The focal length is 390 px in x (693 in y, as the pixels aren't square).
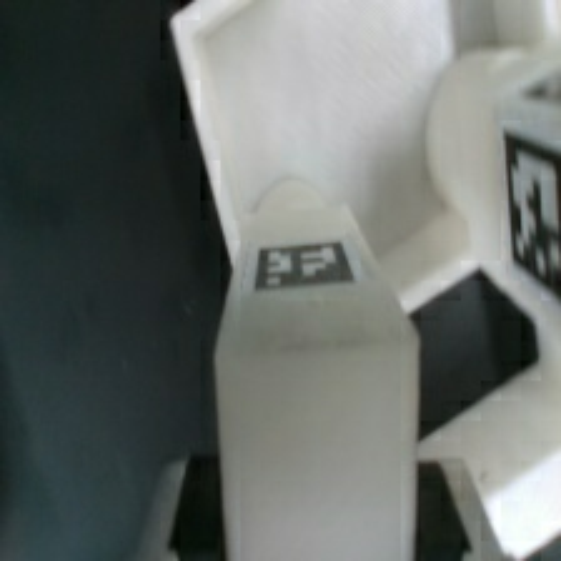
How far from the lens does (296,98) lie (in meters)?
0.136

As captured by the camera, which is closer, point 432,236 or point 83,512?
point 432,236

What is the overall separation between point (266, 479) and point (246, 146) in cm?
8.2

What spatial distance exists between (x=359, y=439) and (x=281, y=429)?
0.045ft

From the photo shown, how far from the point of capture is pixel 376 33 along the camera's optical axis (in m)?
0.133

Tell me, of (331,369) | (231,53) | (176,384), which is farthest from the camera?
(176,384)

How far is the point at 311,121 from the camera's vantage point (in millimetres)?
137

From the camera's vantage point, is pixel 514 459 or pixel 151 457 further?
pixel 151 457

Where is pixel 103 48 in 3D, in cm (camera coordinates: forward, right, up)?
(13.2, -6.0, 4.3)

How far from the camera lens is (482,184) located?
10.7cm

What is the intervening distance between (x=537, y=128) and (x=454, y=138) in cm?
3.8

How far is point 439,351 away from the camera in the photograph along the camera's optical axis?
0.157m

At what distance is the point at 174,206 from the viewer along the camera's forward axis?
143mm

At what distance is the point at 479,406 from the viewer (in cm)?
15.4

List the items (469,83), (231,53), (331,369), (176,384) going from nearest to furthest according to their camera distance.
1. (331,369)
2. (469,83)
3. (231,53)
4. (176,384)

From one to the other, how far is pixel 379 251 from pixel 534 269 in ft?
0.196

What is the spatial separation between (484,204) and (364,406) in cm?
6.1

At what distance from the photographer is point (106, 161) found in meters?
0.139

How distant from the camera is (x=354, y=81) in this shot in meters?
0.136

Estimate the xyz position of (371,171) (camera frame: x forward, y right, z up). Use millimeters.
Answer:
(141, 31, 21)

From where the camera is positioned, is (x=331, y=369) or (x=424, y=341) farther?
(x=424, y=341)

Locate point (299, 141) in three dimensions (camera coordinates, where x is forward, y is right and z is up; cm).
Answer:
(13.8, 0.5, 2.6)

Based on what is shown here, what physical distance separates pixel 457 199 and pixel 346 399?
2.97 inches
